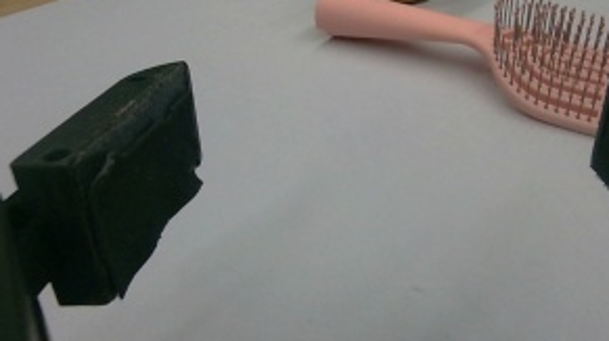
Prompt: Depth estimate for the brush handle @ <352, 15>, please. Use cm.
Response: 27.2

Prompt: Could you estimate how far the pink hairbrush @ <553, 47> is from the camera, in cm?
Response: 24.6

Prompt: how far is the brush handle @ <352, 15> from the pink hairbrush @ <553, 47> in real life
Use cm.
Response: 11.5

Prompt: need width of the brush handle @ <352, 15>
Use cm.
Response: 2.2

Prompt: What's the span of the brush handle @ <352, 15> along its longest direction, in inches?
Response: 4.0

